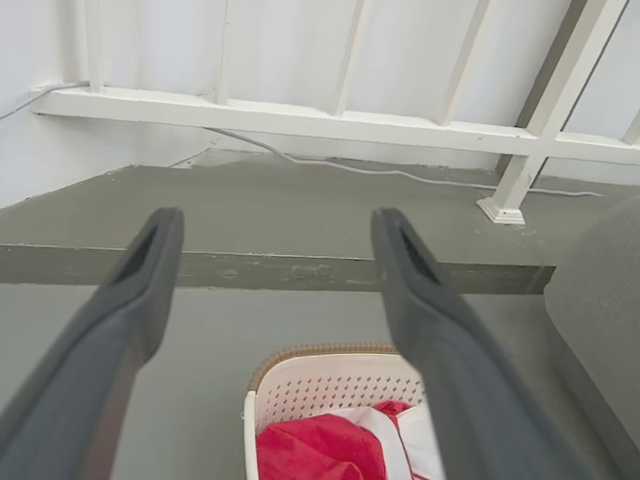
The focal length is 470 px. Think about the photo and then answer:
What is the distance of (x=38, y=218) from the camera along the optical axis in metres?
0.680

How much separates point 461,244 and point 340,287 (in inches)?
9.44

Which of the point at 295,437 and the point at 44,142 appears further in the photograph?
the point at 44,142

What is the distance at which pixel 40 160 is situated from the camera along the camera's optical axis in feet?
2.258

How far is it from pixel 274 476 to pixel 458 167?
855mm

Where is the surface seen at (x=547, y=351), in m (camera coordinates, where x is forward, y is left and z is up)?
(0.810, -0.360, -0.176)

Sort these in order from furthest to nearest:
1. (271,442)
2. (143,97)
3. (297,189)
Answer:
(297,189), (143,97), (271,442)

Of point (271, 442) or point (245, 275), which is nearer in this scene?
point (271, 442)

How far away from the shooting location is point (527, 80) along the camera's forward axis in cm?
106.3

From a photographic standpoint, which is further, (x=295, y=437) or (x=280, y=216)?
(x=280, y=216)

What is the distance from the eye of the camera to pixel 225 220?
2.572 ft

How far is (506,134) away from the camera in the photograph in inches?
33.71

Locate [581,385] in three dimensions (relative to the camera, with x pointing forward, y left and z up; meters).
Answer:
(0.687, -0.349, -0.193)

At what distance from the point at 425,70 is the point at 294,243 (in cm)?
52.1

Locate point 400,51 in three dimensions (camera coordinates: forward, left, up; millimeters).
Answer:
(980, -171, 397)

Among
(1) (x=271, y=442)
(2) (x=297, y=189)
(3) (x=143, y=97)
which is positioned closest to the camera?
(1) (x=271, y=442)

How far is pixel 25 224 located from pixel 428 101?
84.8 centimetres

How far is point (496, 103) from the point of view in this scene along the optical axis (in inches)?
43.14

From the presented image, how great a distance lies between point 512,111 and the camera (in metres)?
1.115

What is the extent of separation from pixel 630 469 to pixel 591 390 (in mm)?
96

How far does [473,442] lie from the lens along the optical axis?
68mm

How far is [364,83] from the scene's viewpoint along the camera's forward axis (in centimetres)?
100.5

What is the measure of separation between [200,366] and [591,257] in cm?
54.1
